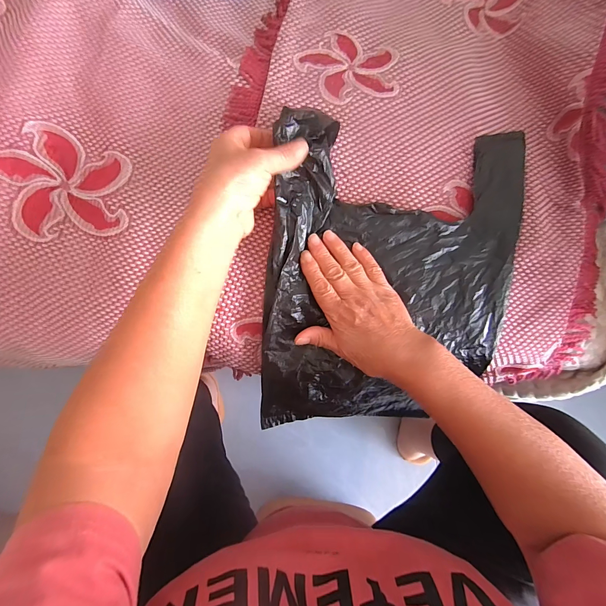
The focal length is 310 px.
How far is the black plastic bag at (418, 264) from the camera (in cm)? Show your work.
Edges: (303, 107), (303, 420)
Physical size ~ 36.4 cm
Size in pixels = 420 - 107 = 313 px
Depth = focal length * physical size / size in pixels = 310 * 36.4 / 313 = 36.1 cm
